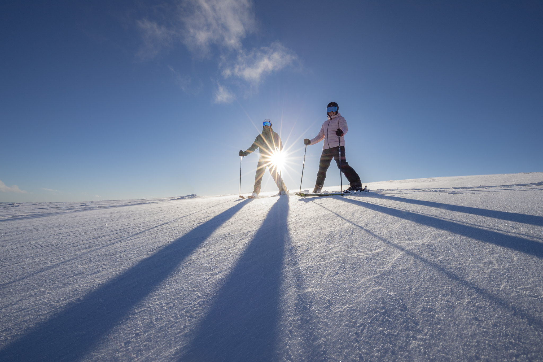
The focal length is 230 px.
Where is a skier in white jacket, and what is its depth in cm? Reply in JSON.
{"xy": [333, 149], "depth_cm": 445.6}
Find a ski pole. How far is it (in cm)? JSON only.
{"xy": [340, 166], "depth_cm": 431.6}
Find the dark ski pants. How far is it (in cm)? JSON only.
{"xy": [343, 167], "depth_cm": 429.6}
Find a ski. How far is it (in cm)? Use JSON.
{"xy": [311, 194], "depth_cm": 395.2}
